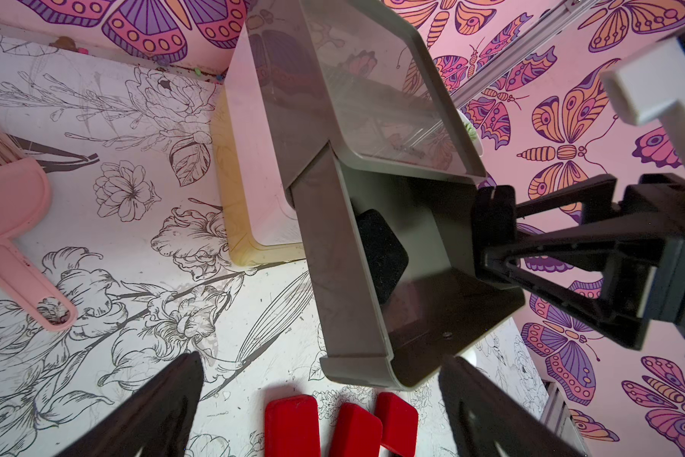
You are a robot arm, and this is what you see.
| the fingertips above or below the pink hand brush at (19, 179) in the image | below |
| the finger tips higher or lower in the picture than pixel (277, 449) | higher |
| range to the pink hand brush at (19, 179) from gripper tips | 297 mm |
